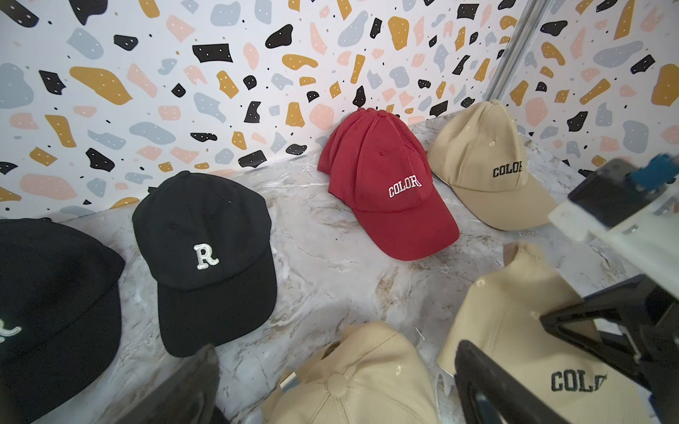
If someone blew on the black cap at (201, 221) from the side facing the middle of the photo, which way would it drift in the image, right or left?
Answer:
left
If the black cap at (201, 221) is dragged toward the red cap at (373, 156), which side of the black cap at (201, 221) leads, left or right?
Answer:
right
